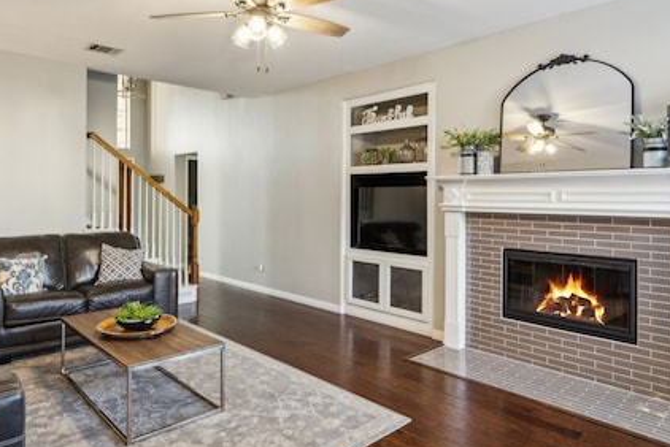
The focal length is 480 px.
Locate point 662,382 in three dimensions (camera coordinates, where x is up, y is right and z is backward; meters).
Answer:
(-1.06, 2.18, -3.44)

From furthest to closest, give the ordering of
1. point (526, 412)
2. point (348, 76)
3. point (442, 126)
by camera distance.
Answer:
point (348, 76) > point (442, 126) > point (526, 412)

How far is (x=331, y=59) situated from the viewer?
4.86 metres

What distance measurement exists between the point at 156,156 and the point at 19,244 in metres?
4.61

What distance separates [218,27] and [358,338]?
3109mm

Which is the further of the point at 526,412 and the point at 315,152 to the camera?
the point at 315,152

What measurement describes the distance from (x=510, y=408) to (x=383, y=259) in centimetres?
225

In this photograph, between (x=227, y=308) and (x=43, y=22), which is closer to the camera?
(x=43, y=22)

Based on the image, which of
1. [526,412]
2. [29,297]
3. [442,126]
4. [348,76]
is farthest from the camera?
[348,76]

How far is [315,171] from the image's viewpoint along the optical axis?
5914 millimetres

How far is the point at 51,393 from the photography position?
3.23 m

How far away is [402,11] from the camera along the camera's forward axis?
3.65 meters

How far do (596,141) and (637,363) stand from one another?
1592mm

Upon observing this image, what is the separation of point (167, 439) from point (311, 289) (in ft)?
11.2

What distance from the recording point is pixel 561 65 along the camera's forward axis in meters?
3.83

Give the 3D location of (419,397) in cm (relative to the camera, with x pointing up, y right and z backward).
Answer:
(-119, 57, -343)

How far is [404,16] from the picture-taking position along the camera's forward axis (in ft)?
12.3

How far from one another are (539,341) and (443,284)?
97 cm

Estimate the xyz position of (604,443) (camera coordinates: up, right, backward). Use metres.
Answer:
(-1.22, 1.50, -2.88)

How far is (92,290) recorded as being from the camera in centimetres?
429

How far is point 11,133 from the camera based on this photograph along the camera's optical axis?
4.70 meters

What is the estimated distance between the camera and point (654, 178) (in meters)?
3.32

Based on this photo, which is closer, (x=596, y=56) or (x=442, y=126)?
(x=596, y=56)
